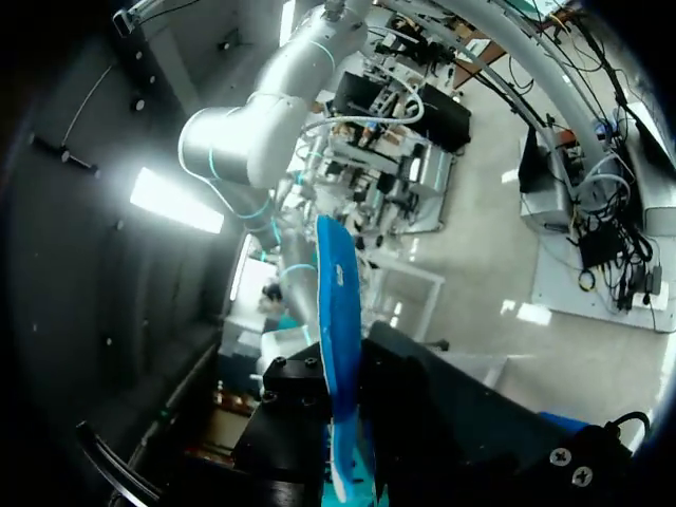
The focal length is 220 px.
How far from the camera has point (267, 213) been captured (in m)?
0.504

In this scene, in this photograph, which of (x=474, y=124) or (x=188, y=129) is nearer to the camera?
(x=188, y=129)

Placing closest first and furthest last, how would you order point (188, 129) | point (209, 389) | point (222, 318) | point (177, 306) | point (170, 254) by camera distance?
point (188, 129) < point (170, 254) < point (177, 306) < point (209, 389) < point (222, 318)

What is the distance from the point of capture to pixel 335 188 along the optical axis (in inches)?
149.40

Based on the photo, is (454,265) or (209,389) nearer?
(454,265)

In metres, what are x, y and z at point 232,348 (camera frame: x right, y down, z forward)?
(-1.018, 0.763, 1.676)

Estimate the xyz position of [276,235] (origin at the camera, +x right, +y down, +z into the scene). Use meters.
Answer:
(-0.192, -0.071, 0.572)

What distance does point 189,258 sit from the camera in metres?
3.493

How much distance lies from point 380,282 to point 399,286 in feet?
1.350

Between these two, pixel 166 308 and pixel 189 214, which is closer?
pixel 189 214

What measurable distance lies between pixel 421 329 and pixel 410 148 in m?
1.631

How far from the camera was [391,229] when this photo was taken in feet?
8.627

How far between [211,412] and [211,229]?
374.8cm

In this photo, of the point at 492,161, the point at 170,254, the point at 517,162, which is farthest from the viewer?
the point at 170,254

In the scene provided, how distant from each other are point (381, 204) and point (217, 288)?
432.7 cm

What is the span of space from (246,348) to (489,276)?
6.422 feet

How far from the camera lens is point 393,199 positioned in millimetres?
2259

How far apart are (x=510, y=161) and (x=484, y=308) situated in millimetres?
980

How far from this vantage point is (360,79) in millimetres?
1427

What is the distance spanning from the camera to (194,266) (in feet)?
12.491

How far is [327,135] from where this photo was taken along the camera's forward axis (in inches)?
64.00

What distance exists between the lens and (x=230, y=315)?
4.984m

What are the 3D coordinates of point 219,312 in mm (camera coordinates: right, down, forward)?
(-3274, 1279, 4881)
